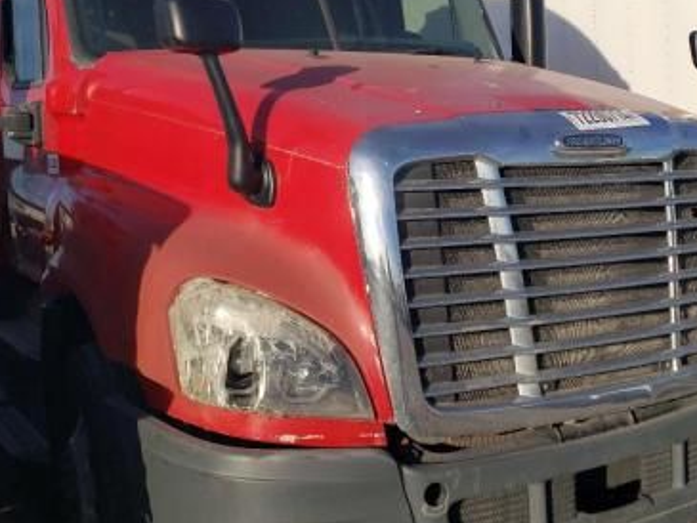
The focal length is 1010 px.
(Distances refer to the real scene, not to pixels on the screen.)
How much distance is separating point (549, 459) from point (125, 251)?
148 cm

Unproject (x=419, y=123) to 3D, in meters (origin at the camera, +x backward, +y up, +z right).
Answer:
(-2.90, 0.40, 0.20)

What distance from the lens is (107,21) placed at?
13.1 ft

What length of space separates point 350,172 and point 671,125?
121 cm

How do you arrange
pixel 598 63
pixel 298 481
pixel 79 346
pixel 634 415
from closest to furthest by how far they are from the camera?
pixel 298 481, pixel 634 415, pixel 79 346, pixel 598 63

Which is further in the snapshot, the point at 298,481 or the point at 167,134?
the point at 167,134

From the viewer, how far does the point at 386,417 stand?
2765 mm

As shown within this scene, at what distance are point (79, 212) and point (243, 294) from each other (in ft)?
3.98

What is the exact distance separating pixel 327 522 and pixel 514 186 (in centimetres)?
106

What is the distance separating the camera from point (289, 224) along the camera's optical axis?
2925mm

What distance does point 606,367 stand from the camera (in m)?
3.07

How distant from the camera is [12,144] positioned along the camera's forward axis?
4896 millimetres

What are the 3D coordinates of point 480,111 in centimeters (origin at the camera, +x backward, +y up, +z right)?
(-303, 45, 40)

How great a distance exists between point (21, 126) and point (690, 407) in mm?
2871

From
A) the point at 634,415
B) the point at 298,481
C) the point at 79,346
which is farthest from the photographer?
the point at 79,346

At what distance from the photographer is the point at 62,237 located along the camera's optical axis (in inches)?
154

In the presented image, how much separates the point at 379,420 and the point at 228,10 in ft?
4.18

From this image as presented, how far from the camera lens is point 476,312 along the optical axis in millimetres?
2895

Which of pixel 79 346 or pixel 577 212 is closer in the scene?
pixel 577 212

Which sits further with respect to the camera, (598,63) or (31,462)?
(598,63)

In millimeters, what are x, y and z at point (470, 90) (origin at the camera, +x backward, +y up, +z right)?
(-3325, 567, 406)

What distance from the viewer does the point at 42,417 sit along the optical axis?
14.2 ft

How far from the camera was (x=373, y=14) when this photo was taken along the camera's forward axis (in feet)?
14.4
